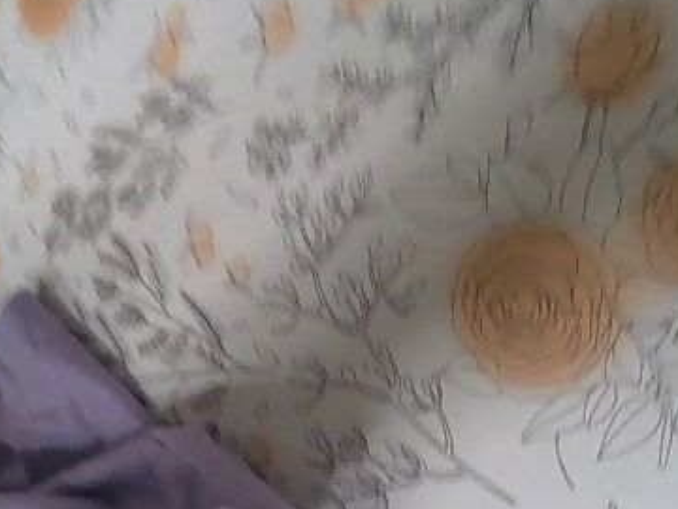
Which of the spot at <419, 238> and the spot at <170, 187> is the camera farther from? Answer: The spot at <170, 187>
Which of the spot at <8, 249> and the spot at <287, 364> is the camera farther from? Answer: The spot at <8, 249>
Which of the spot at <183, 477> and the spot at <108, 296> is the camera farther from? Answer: The spot at <108, 296>
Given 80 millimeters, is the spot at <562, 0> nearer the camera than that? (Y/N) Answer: N
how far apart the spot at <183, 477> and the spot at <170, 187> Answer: Approx. 93 millimeters
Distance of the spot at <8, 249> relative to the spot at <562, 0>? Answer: Approx. 235 millimeters
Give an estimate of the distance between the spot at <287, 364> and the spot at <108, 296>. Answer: Approx. 85 millimeters
